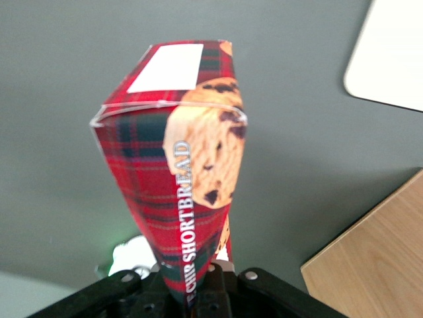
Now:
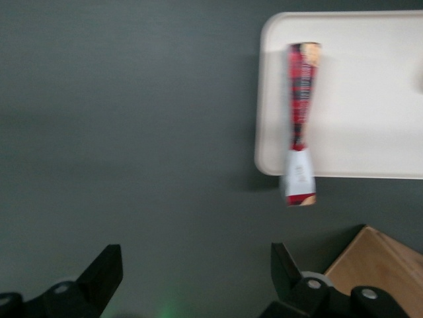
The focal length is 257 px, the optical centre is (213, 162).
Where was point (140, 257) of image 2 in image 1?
hidden
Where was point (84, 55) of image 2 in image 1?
out of view
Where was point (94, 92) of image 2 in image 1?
out of view
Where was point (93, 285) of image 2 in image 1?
on the gripper
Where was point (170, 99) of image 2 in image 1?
out of view
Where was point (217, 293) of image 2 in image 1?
[259, 217]
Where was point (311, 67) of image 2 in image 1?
out of view
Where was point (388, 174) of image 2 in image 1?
out of view
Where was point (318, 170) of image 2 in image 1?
[403, 101]
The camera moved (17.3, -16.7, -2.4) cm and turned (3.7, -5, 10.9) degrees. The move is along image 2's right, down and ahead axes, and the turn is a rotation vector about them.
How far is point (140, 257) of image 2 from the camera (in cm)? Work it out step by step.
Same point in image 1: hidden, so can't triangulate
Depth: about 57.6 cm
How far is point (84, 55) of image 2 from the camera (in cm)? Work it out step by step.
Same point in image 1: out of view, so can't triangulate
Depth: about 43.9 cm
